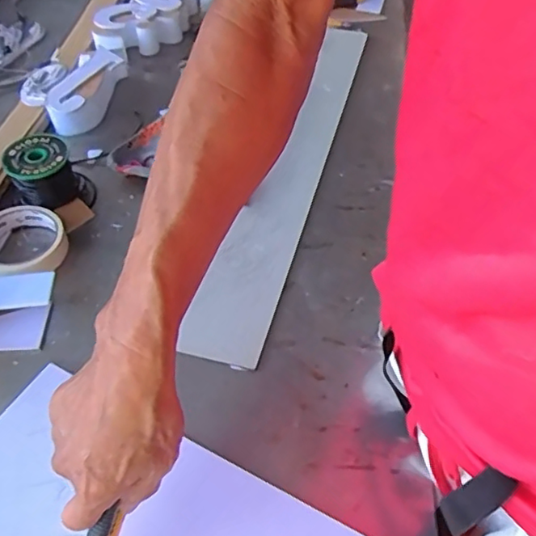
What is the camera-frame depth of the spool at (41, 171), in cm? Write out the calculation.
Opposite edges: (25, 137), (60, 207)
Physical size across the view ≈ 8.7 cm
Size in the image = sqrt((60 - 25)^2 + (207 - 137)^2) = 78 px
Focal length ≈ 570 px
Depth = focal length * physical size / size in the image = 570 * 8.7 / 78 = 63.6 cm
